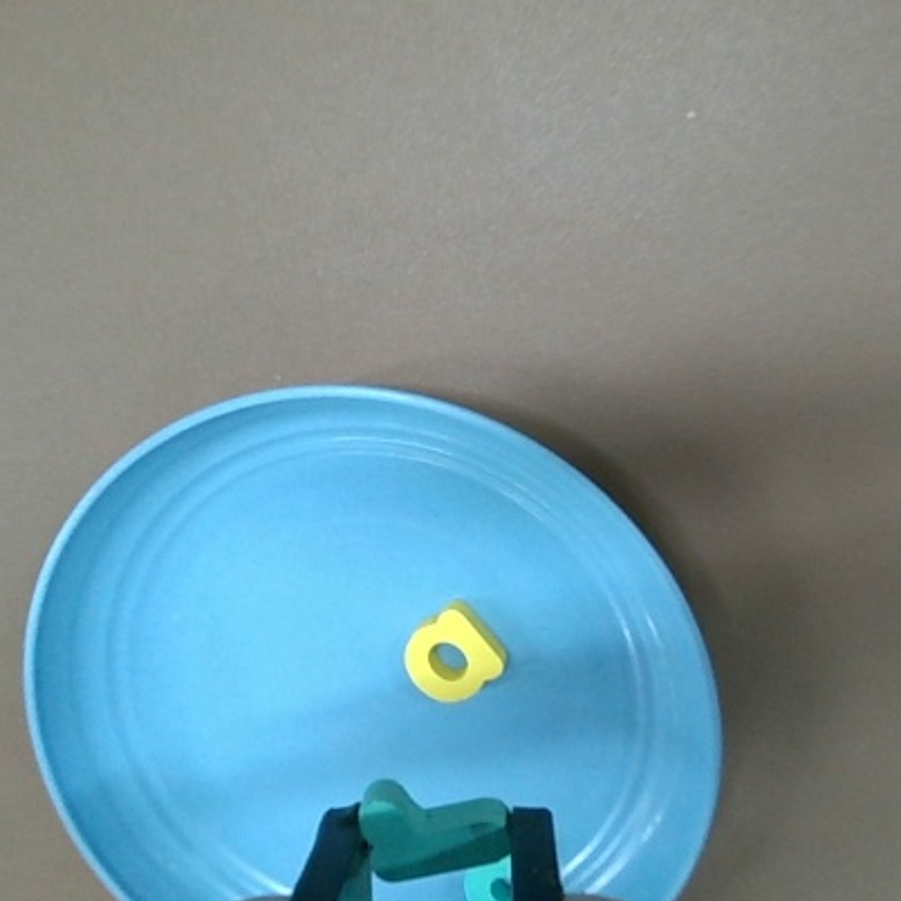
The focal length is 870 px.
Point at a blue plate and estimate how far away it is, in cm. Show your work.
Location: (238, 588)
Endpoints: (25, 678), (703, 645)
Size in pixels = √((703 - 25)² + (678 - 645)²) = 679 px
Physical size ≈ 19.0 cm
Depth = focal length · physical size / size in pixels = 870 · 19.0 / 679 = 24.3 cm
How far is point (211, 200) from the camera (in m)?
0.231
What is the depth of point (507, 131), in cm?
21.6
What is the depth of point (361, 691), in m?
0.261
